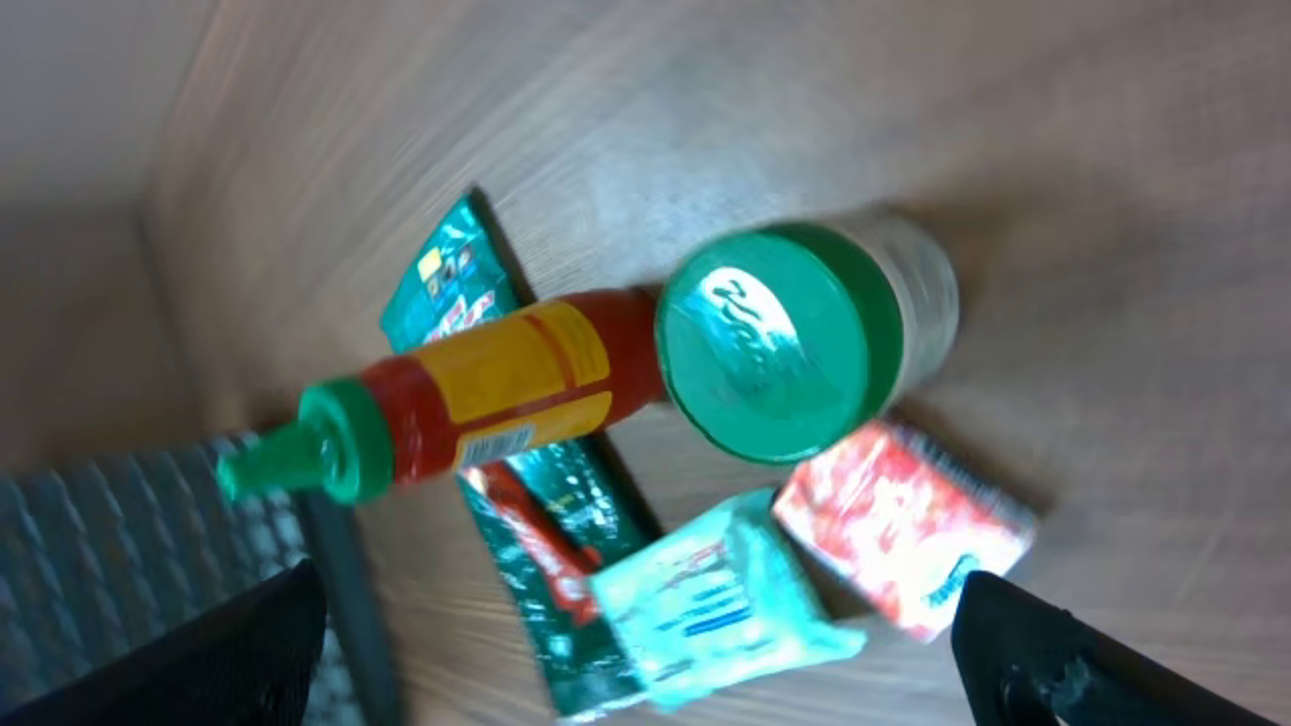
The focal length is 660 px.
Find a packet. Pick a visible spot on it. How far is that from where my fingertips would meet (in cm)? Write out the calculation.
Where the fingertips would meet: at (637, 601), depth ≈ 9.5 cm
Packet: at (711, 606), depth ≈ 28.8 cm
Ahead = object depth - fingertip depth = 28.8 - 9.5 = 19.3 cm
Right of the fingertips ≈ 3.2 cm
Down from the fingertips ≈ 7.3 cm
Total distance = sqrt(ahead^2 + right^2 + down^2) = sqrt(19.3^2 + 3.2^2 + 7.3^2) = 20.9 cm
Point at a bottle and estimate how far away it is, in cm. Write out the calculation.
Position in the image: (527, 382)
Edge pixels: (423, 346), (459, 466)
Size in the image = sqrt((459 - 423)^2 + (466 - 346)^2) = 125 px
Physical size ≈ 4.4 cm
Depth = focal length * physical size / size in the image = 660 * 4.4 / 125 = 23.2 cm
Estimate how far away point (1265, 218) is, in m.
0.167
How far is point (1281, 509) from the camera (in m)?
0.178
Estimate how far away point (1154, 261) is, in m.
0.183
